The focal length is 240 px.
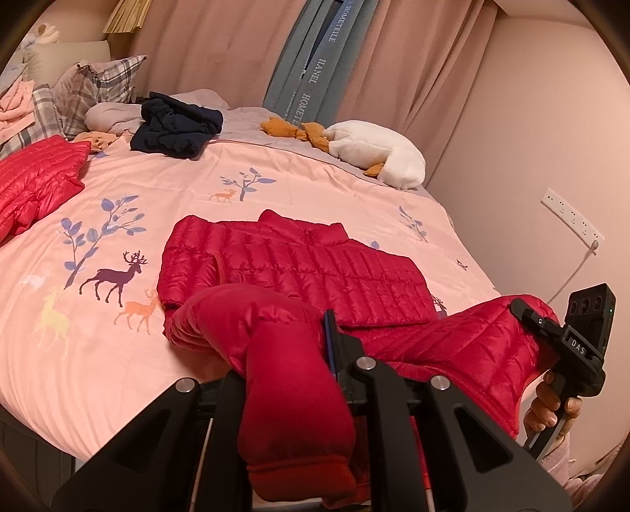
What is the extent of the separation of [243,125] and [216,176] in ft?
1.561

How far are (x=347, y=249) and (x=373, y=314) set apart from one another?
130 millimetres

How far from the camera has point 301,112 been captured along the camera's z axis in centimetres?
131.2

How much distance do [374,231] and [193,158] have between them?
598mm

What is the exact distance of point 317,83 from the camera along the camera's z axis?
117.9cm

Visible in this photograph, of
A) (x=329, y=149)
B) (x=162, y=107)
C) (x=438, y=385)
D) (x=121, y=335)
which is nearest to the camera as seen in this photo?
(x=438, y=385)

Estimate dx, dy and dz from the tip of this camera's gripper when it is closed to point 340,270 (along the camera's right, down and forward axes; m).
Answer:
(0.043, -0.013, 0.228)

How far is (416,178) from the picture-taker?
3.066 ft

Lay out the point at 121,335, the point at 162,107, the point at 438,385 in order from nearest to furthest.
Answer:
the point at 438,385
the point at 121,335
the point at 162,107

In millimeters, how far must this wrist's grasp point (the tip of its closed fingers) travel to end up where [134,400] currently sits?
216

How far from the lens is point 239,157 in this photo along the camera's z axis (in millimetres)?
720

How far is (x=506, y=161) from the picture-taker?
978 mm

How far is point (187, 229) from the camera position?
0.319m

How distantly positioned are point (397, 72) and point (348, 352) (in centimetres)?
166.7

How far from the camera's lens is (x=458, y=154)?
135.2cm

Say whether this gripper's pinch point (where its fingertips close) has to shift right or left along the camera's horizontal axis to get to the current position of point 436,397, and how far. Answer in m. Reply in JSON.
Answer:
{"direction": "right", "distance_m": 0.037}

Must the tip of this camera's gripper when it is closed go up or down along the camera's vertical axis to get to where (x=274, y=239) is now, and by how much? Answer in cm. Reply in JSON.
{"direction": "up", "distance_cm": 6.4}

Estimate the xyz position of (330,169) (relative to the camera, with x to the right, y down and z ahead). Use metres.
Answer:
(0.067, -0.302, 0.806)

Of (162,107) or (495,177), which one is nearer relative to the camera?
(162,107)

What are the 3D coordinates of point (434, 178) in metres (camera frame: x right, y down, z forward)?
(0.911, -0.572, 1.570)

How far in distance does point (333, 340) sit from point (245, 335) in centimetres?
3.4

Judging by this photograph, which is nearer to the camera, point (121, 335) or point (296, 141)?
point (121, 335)

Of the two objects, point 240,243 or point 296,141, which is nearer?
point 240,243

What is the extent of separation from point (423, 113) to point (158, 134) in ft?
5.011

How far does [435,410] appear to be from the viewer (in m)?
0.052

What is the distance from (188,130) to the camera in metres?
0.602

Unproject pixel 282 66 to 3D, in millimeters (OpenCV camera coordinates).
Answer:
(-167, -1081, 1065)
